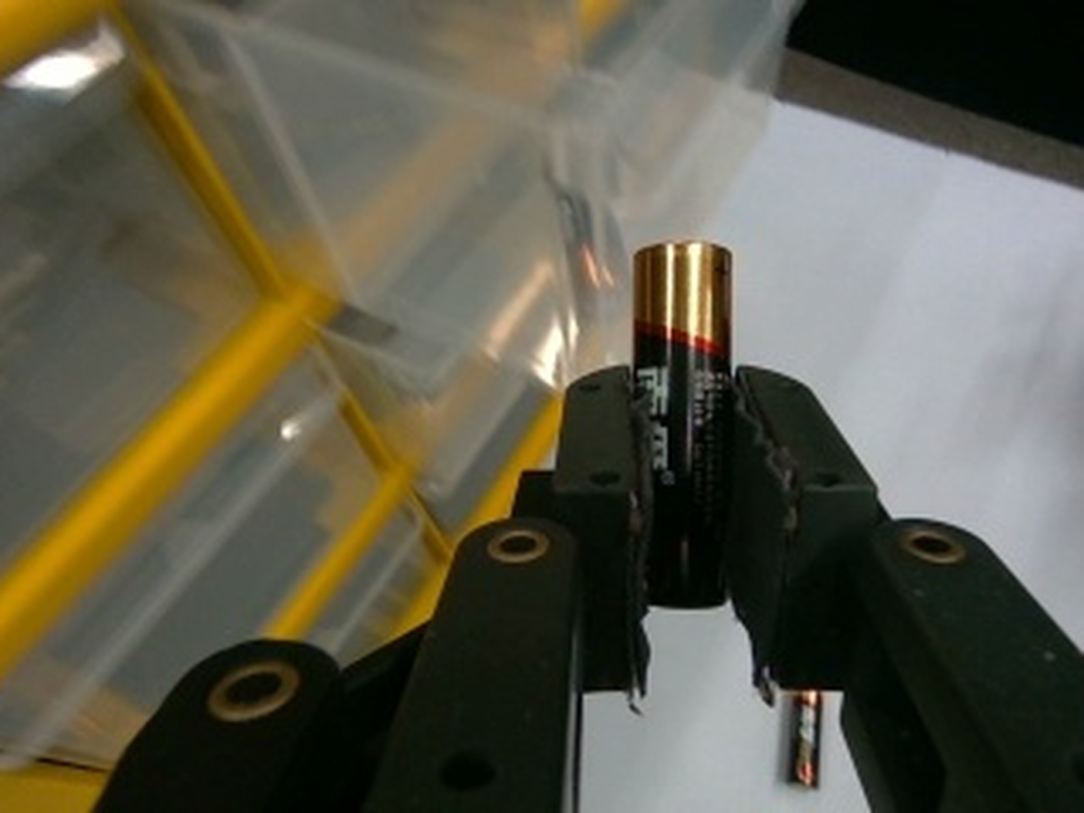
How far from the camera would you say the battery at (682, 391) is?
a: 9.1 centimeters
b: 6.1 centimeters
a
What size is the battery at (682, 391) along its longest edge?
a: 28.6 centimeters
b: 4.5 centimeters
c: 8.4 centimeters
d: 15.5 centimeters
b
